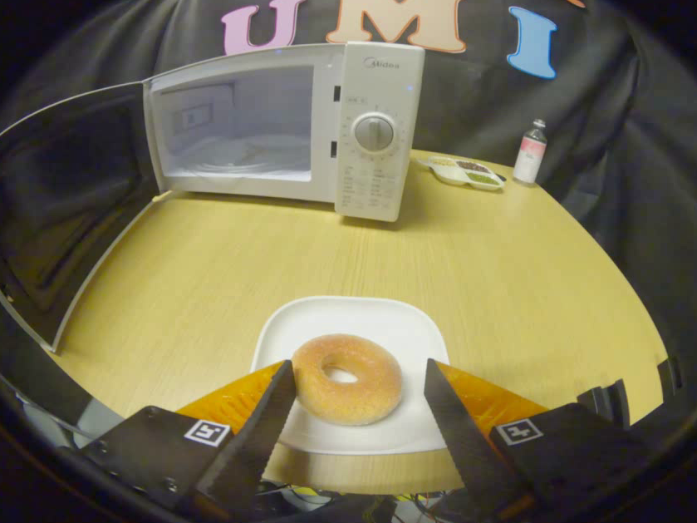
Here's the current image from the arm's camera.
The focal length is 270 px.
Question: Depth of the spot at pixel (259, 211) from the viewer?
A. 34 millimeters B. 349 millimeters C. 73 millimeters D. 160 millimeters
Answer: B. 349 millimeters

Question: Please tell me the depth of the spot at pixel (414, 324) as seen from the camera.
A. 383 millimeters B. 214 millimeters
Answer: B. 214 millimeters

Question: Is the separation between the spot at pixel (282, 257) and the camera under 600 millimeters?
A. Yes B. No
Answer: A. Yes

